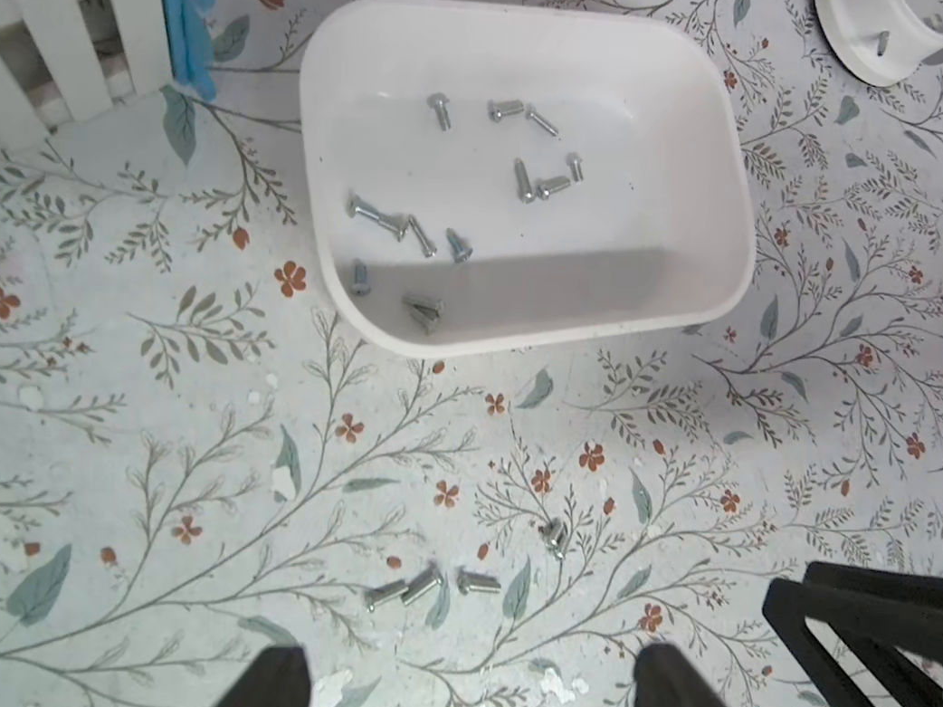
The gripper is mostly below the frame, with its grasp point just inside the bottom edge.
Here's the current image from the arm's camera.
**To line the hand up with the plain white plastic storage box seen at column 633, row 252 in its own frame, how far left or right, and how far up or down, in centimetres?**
Shift 9.5 cm right and 4.1 cm down.

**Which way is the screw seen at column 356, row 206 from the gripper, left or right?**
Looks like left.

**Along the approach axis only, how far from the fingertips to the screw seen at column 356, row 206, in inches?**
Approx. 10.0 in.

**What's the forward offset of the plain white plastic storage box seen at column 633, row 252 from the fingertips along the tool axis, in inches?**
I'd say 11.7 in.

